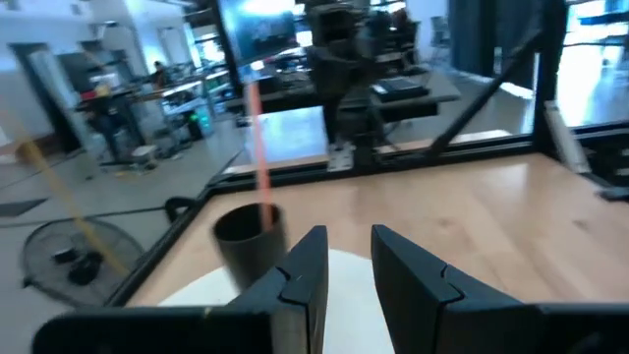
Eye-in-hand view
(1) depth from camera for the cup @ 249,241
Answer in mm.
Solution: 303 millimetres
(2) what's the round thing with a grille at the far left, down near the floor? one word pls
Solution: Fan
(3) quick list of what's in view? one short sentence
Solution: A black cup with a pinkish stick in it, a wooden tabletop, a white round surface, gripper fingers, a fan, a screen and some desks in the background.
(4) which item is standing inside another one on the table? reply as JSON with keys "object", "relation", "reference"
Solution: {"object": "pinkish stick", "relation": "in", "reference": "black cup"}
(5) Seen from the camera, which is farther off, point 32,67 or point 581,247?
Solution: point 32,67
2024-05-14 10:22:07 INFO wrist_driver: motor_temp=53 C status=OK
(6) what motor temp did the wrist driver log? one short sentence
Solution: The wrist driver logged a motor temp of 53 C.
